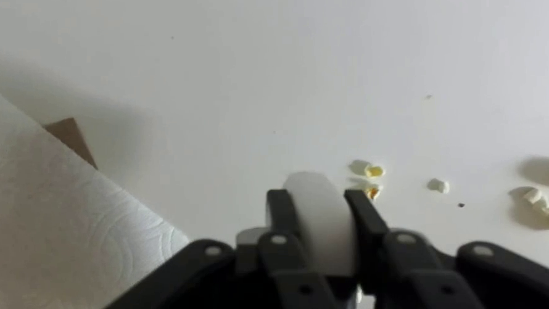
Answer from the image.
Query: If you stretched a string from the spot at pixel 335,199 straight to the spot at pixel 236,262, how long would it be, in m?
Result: 0.052 meters
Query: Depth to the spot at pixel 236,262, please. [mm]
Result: 121 millimeters
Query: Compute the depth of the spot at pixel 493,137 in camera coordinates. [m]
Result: 0.245 meters
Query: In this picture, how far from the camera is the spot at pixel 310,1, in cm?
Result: 21.4 centimeters
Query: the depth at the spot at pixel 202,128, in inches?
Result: 9.0 inches
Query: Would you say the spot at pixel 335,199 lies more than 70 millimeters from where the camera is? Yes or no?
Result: Yes
